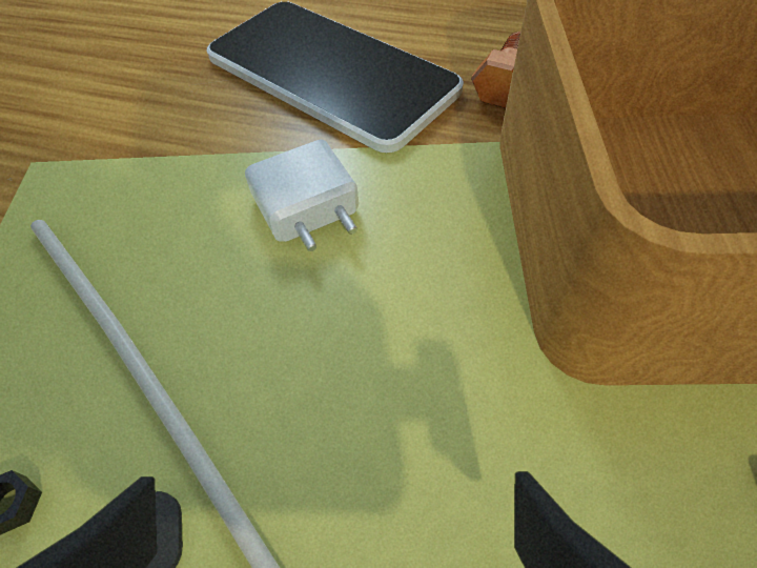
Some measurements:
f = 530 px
Say whether the nut is left of the gripper. True or false?
True.

What up/down adjustment of the end effector, in its own frame, centers it on the bin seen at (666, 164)?
11.1 centimeters up.

What is the distance that the fingertips are from pixel (199, 481)?
6.0 centimeters.

In the approach direction, what's the distance between the fingertips and the bolt?
13.5 centimeters.

Between the phone and the charger, which sits closer to the tool tip?
The charger.

How much must you move, and which ways, to put your fingers on pixel (455, 14)?
6.3 centimeters right, 22.2 centimeters up and 20.7 centimeters forward.

From the wrist camera's point of view, how high or low is the bolt relative to the gripper's aim?
16.1 centimeters up.

